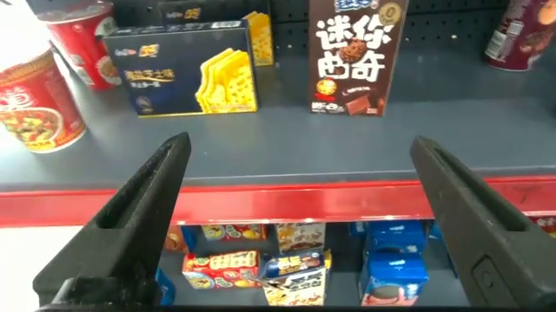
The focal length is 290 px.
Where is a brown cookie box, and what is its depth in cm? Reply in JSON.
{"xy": [358, 53], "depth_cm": 29.4}
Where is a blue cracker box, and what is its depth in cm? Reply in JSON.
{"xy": [185, 67], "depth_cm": 32.4}
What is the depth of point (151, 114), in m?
0.361
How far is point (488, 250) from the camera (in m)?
0.078
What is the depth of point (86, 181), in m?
0.281
